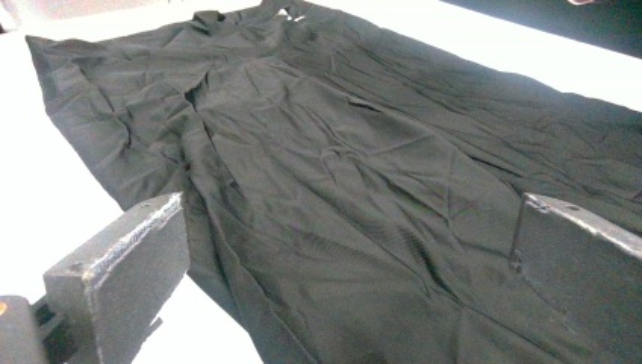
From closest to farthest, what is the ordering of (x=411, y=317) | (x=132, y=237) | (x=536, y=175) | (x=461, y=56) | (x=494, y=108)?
(x=132, y=237), (x=411, y=317), (x=536, y=175), (x=494, y=108), (x=461, y=56)

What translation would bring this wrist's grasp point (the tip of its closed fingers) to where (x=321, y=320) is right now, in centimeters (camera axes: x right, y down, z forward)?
(-0.9, 5.4, 3.2)

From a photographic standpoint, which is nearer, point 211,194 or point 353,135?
point 211,194

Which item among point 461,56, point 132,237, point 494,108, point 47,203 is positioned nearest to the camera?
point 132,237

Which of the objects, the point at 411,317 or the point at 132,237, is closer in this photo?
the point at 132,237

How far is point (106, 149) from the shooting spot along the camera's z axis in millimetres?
203

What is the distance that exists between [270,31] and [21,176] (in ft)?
0.858

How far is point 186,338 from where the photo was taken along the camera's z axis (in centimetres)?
13.5

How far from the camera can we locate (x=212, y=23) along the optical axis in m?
0.361

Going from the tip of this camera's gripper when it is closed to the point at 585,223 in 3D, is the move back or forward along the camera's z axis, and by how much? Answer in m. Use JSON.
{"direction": "back", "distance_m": 0.047}

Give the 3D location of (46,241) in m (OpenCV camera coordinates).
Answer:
(-0.135, 0.029, 0.160)

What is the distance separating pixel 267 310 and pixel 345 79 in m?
0.223

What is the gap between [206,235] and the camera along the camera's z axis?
169 mm

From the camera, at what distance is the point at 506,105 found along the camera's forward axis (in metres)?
0.300

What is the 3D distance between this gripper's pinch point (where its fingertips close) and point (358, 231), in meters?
0.073

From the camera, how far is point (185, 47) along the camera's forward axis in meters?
0.317

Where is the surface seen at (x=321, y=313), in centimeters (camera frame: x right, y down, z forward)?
(0.0, 5.9, 14.8)

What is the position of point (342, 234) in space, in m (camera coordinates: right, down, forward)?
(0.012, 0.028, 0.181)

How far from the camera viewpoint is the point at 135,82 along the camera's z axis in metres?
0.258

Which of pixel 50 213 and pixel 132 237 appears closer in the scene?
pixel 132 237

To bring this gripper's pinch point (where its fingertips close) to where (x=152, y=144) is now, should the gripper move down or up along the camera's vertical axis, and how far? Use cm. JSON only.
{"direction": "up", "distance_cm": 3.2}

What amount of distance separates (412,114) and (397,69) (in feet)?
0.278

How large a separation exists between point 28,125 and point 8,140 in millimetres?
18

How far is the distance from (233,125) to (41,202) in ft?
0.390

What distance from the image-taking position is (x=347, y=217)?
189 millimetres

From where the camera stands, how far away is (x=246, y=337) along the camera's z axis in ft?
0.451
